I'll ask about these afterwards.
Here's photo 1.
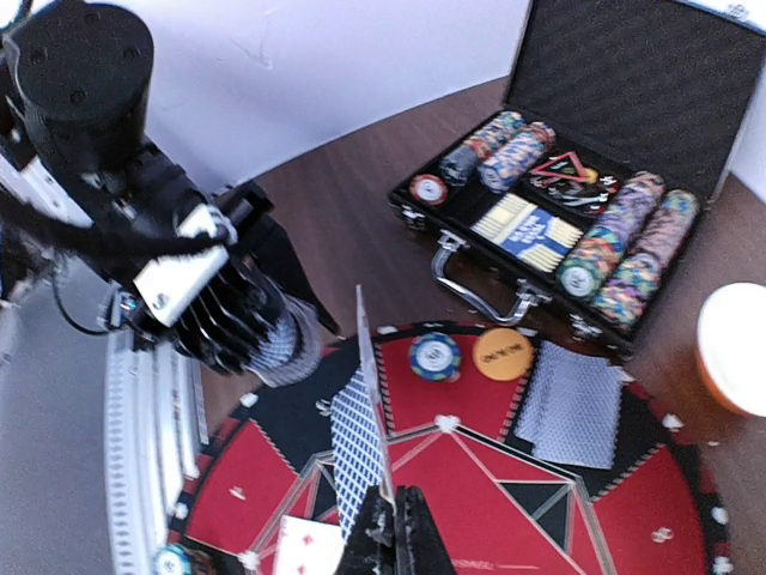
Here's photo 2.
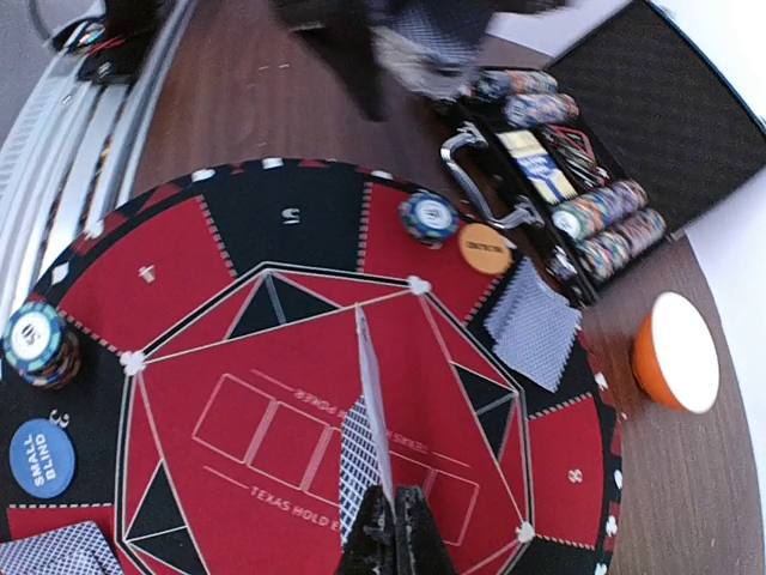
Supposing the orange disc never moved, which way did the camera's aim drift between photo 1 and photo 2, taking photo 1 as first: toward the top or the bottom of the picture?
the bottom
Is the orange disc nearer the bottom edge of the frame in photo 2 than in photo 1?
no
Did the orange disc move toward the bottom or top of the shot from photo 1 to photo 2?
top
